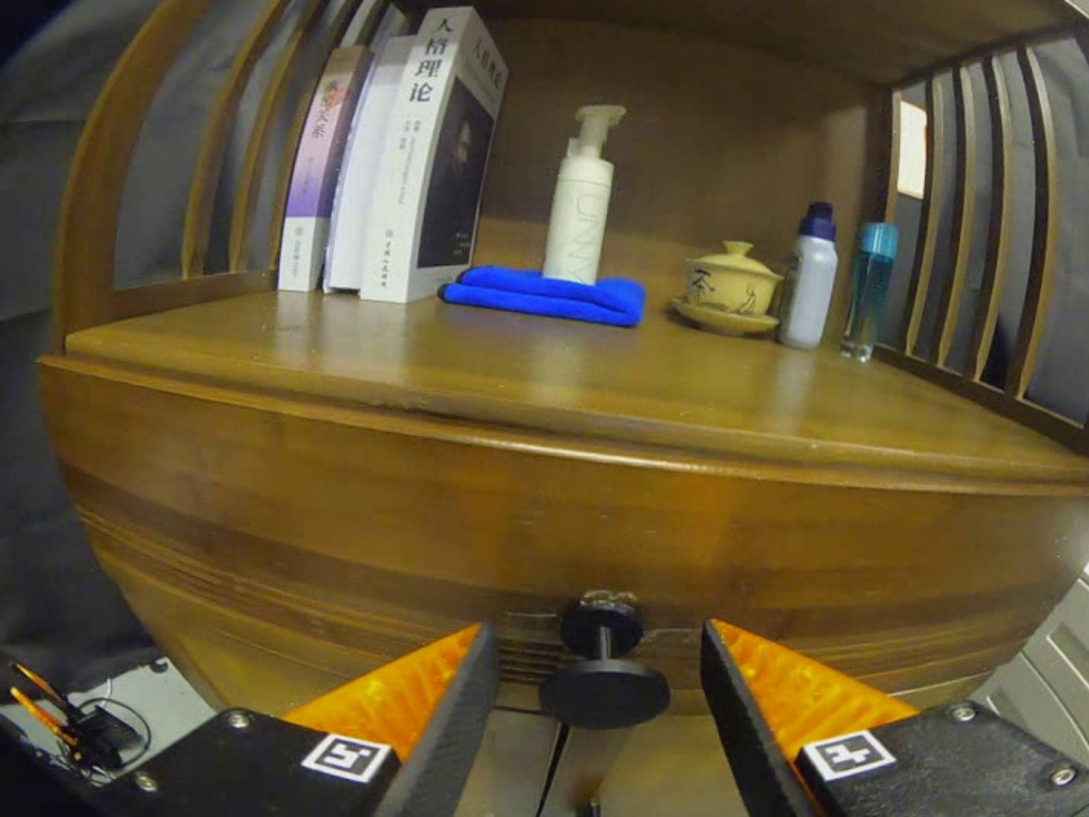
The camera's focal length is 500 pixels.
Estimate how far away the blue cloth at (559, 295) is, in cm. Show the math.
Actual size: about 13.2 cm
Opposite edges: (452, 284), (642, 305)
Size in pixels = sqrt((642 - 452)^2 + (305 - 284)^2) = 191 px
Depth = focal length * actual size / size in pixels = 500 * 13.2 / 191 = 34.6 cm
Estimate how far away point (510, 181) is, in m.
0.43
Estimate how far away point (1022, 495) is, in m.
0.15
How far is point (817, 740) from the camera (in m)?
0.07
